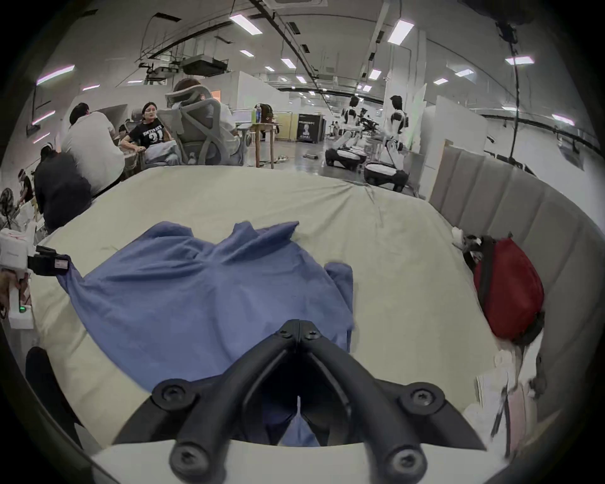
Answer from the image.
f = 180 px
- Tell me by how much the spot at 308,85 is farther from the camera than the spot at 452,261. In metres, please. Just the number.
= 4.71
- Can you tell how far the spot at 398,136 is from the camera (metres)? Just the number.
= 2.15
- The spot at 240,164 — depth (metres)? Just the number.
= 1.38
- Find the depth of the spot at 320,378. In metres, please. Just the number.
= 0.06
